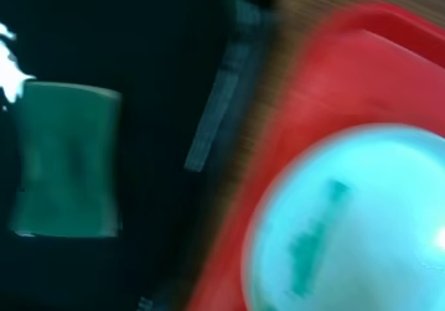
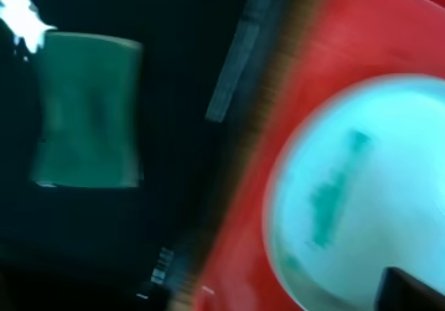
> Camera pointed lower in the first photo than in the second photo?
No.
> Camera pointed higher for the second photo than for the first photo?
No.
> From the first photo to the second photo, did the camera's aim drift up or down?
Down.
